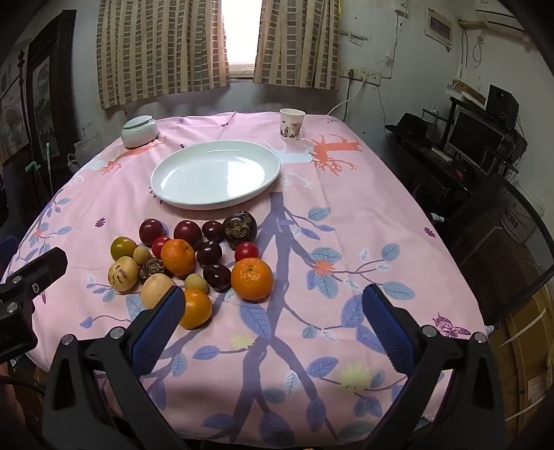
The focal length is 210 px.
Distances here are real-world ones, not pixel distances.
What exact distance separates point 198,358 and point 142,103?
151.0 centimetres

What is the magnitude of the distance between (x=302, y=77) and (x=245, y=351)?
1.14m

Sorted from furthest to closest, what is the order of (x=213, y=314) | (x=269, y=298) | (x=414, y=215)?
1. (x=414, y=215)
2. (x=269, y=298)
3. (x=213, y=314)

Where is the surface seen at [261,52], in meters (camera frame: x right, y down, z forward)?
(-0.068, -0.908, 0.838)

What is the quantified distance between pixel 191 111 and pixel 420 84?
1.54 m

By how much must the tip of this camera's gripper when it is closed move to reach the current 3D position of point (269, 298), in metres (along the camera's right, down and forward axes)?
(-0.006, 0.045, 0.100)

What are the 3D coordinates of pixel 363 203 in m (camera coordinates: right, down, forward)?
(0.160, -0.042, 0.359)

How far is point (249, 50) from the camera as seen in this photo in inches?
36.29

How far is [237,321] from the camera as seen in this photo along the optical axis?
0.21 metres

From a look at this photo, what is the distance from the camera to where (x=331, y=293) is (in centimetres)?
23.0

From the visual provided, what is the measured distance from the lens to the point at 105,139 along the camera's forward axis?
1.14 meters

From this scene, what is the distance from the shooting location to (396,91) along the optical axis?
3.354ft

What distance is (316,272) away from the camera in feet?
0.84

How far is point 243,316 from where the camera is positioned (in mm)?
211

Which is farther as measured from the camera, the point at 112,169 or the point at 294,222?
the point at 112,169

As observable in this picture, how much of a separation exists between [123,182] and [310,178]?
16.86 inches

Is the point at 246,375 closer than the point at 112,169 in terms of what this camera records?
Yes

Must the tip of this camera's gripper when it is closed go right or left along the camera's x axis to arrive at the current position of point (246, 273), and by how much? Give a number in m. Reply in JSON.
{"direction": "left", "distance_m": 0.030}

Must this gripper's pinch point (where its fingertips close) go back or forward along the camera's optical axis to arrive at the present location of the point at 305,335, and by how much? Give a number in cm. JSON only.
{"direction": "forward", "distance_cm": 6.4}

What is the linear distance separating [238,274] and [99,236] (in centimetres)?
27.8

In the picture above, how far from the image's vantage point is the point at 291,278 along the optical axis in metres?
0.25

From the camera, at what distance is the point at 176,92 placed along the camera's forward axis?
0.95m

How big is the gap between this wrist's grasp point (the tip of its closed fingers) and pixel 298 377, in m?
0.10

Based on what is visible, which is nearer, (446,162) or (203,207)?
(203,207)

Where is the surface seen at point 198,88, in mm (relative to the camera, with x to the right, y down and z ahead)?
(-426, -774, 961)

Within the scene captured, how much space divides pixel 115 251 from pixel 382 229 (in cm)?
39.8

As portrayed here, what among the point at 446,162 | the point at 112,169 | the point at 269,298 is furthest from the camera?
the point at 446,162
